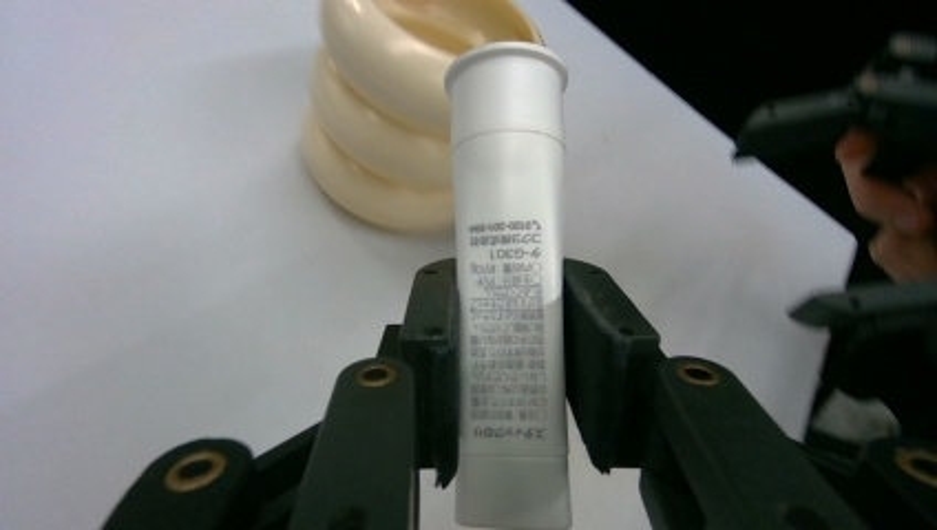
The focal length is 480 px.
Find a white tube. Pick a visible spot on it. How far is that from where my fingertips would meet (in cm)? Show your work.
Where the fingertips would meet: at (509, 297), depth ≈ 11.4 cm
White tube: at (504, 80), depth ≈ 9.7 cm
Ahead = object depth - fingertip depth = 9.7 - 11.4 = -1.7 cm
Right of the fingertips ≈ -0.2 cm
Down from the fingertips ≈ -4.5 cm
Distance = √(ahead² + right² + down²) = √((-1.7)² + (-0.2)² + (-4.5)²) = 4.8 cm
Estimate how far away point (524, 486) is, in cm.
8.3
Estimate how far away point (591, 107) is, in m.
0.410
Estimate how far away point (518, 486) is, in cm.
8.3
